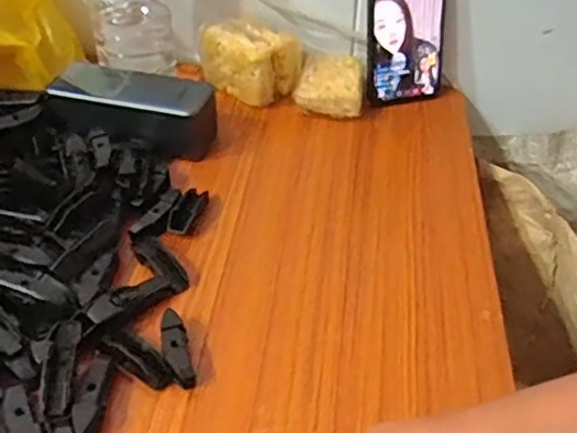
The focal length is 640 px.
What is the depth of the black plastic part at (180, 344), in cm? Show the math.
Edge pixels: (168, 308), (186, 389)
Real size: about 5.0 cm
Apparent size = sqrt((186 - 168)^2 + (389 - 308)^2) = 83 px
Depth = focal length * real size / apparent size = 640 * 5.0 / 83 = 38.6 cm
